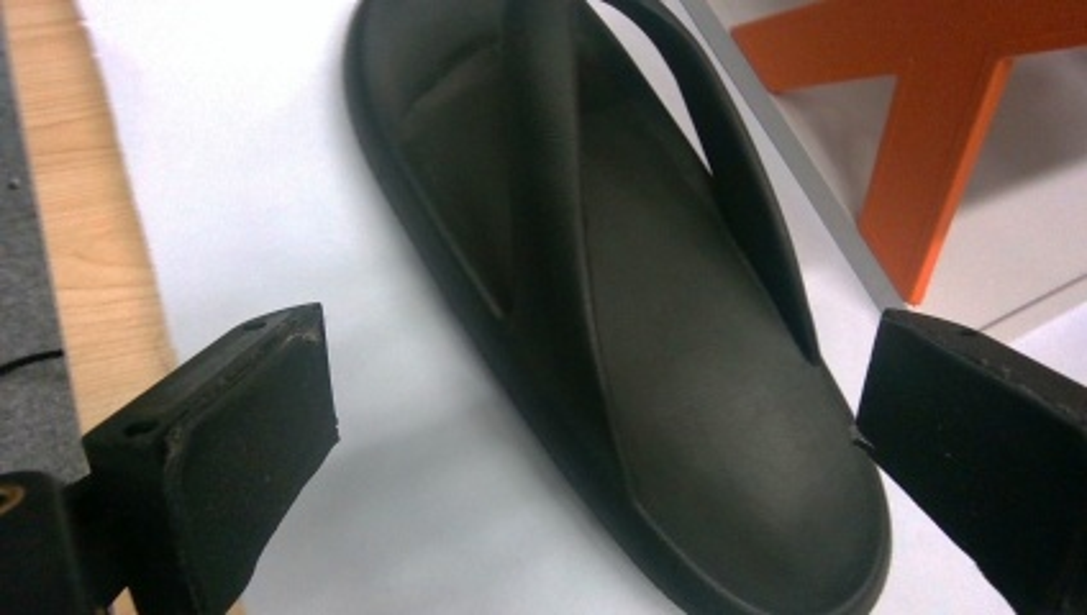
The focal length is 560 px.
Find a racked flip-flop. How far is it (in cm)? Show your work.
Pixel: (606, 249)
Edges: (495, 371), (778, 216)
Apparent span = √((778 − 495)² + (371 − 216)²) = 323 px
Actual span ≈ 10.7 cm
Distance from the camera = focal length × actual span / apparent span = 560 × 10.7 / 323 = 18.6 cm
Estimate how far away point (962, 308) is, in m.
0.23
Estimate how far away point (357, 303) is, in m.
0.19
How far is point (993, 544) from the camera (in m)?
0.07
